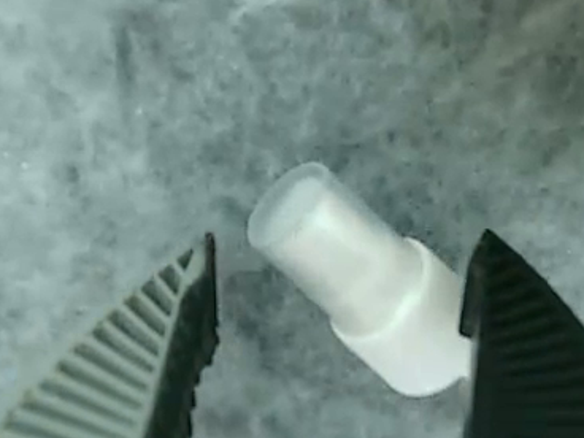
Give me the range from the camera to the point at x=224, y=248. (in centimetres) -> It's about 14.2 cm away.
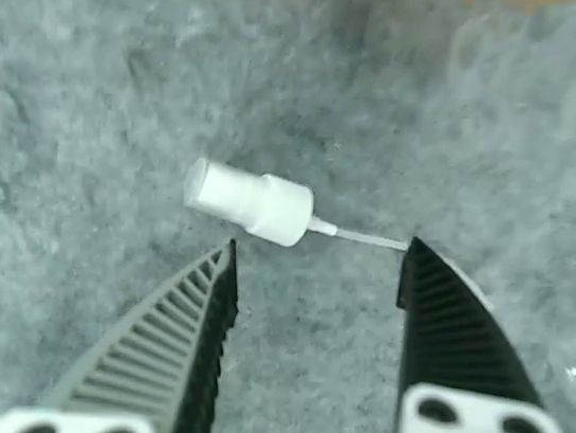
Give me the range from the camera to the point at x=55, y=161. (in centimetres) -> It's about 16.0 cm away.
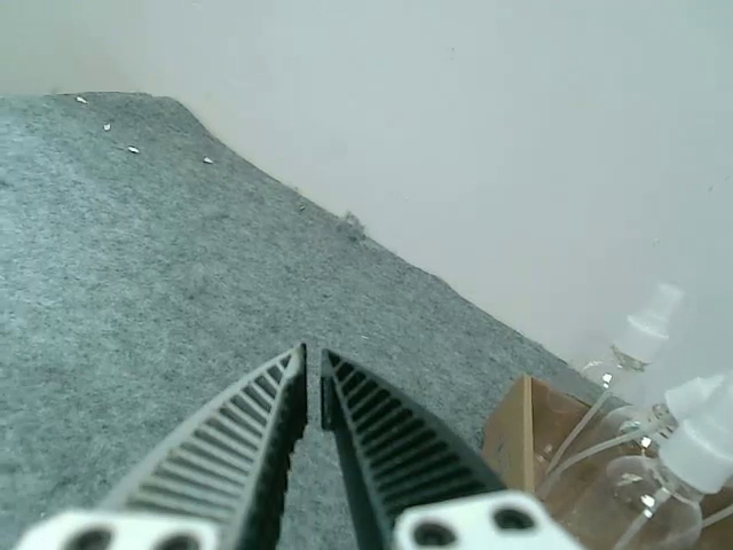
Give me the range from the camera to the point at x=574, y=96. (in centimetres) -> It's about 41.2 cm away.
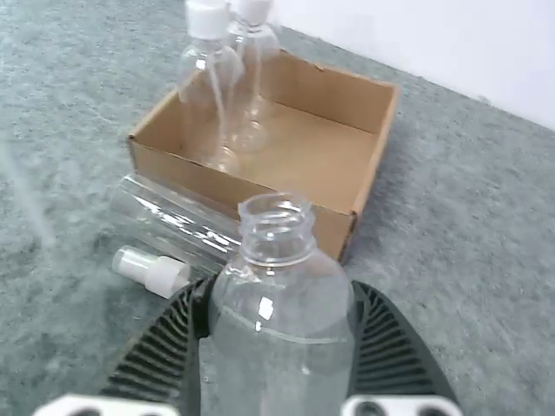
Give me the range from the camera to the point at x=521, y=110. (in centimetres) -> It's about 41.2 cm away.
